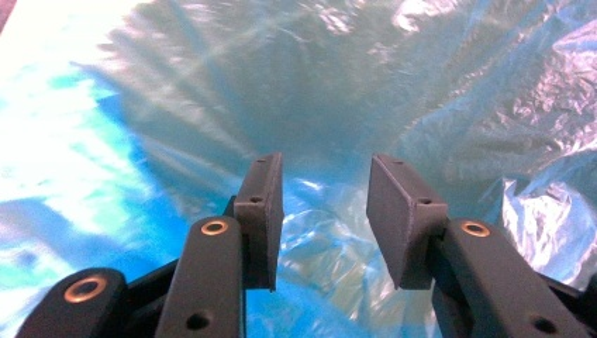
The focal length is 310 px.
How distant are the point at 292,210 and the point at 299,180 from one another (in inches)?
1.05

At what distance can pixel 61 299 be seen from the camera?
0.173ft

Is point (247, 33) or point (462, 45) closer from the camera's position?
point (462, 45)

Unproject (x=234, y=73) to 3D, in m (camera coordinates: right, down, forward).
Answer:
(-0.062, -0.092, 0.293)

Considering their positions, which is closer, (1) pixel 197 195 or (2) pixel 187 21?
(1) pixel 197 195

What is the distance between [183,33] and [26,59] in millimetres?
178

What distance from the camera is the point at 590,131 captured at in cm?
24.2

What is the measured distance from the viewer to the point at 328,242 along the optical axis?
9.91 inches

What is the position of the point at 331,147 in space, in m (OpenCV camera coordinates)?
(0.029, -0.020, 0.270)

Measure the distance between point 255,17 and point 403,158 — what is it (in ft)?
0.648

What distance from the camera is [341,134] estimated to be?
27.1 cm

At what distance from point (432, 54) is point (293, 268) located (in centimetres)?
22.3

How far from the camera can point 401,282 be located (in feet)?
0.266

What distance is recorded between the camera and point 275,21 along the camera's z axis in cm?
29.8

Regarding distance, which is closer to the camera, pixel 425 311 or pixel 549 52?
pixel 425 311

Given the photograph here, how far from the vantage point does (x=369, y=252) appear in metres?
0.246

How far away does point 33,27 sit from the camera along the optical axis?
0.332 m

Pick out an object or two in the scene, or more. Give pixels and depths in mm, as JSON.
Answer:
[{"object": "blue plastic bag", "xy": [451, 111], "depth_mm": 262}]
